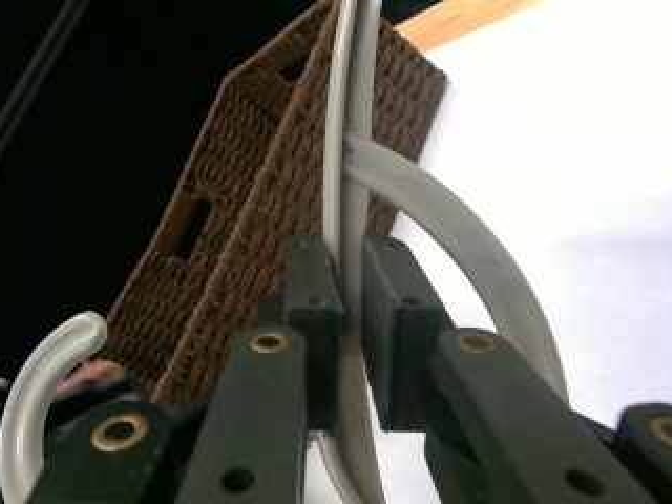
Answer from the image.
z offset the basket located at (276,211) from the spot at (658,221) (cm): 9
the spot at (628,299) z distance from camera (cm): 22
the spot at (309,171) depth value (cm): 33
lens-to-spot at (72,175) distance (cm): 83
the spot at (568,103) z distance from camera (cm): 30
depth to the spot at (578,393) (cm): 22
lens-to-spot at (660,204) distance (cm): 23
